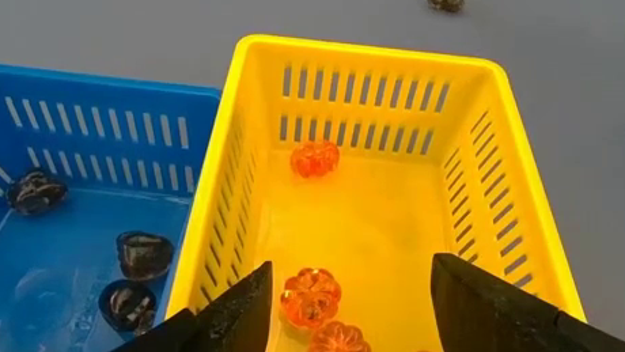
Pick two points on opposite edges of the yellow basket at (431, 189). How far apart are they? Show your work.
Real size ~ 11.3 cm
Opposite edges: (188, 229), (568, 270)
Size in the image = sqrt((568 - 188)**2 + (270 - 229)**2) = 382 px
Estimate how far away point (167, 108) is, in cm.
17.0
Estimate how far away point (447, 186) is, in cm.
20.5
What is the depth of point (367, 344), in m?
0.16
